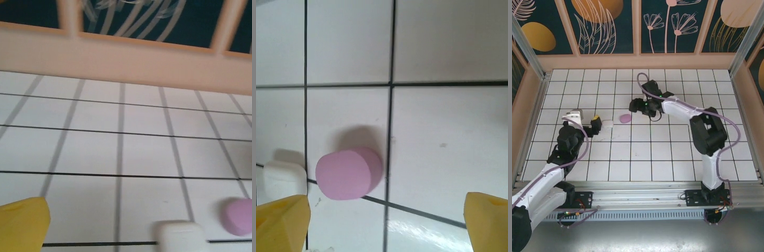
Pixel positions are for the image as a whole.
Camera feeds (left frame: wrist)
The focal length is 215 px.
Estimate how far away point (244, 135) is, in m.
0.457
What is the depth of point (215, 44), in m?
0.519
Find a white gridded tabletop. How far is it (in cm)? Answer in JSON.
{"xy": [142, 146], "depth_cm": 38.4}
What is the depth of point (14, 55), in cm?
49.2
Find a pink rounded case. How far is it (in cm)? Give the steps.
Position in the image: (242, 215)
Edge pixels: (241, 198), (241, 236)
Size in the image = 236 − 198 = 38 px
Actual size ≈ 4.9 cm
Depth = focal length × actual size / size in the image = 215 × 4.9 / 38 = 27.7 cm
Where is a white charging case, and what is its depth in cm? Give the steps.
Position in the image: (181, 239)
Edge pixels: (157, 240), (205, 240)
Size in the image = 205 − 157 = 48 px
Actual size ≈ 5.9 cm
Depth = focal length × actual size / size in the image = 215 × 5.9 / 48 = 26.4 cm
